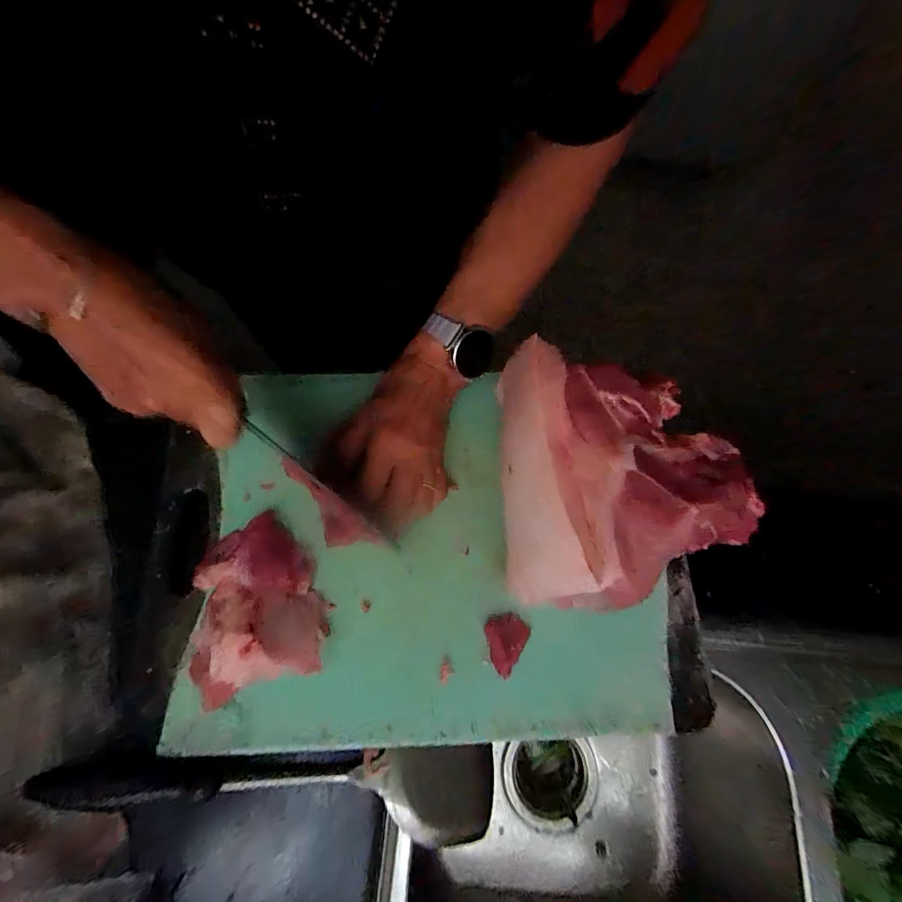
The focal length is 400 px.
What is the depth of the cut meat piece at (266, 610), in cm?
30.1
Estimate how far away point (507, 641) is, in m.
0.300
